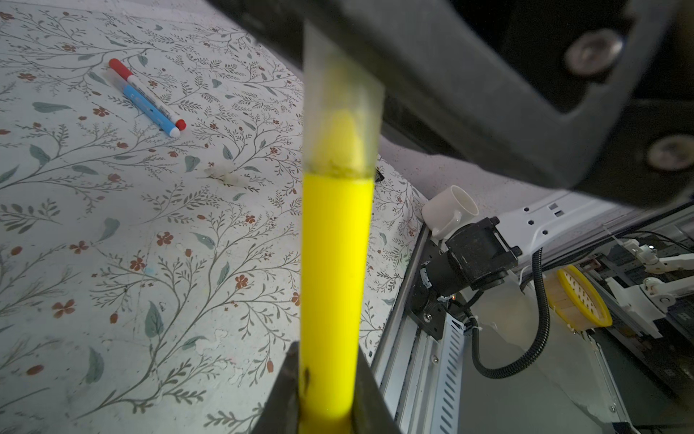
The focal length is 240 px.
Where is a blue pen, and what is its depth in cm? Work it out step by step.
Pixel: (143, 104)
Edges: (109, 73), (179, 136)
Size in pixels = sqrt((179 - 109)**2 + (136 - 73)**2) = 94 px
True size ~ 14.8 cm
Distance from the camera = focal length * true size / size in pixels = 240 * 14.8 / 94 = 37.8 cm
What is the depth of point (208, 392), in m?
0.22
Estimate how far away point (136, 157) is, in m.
0.32
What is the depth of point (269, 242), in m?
0.34
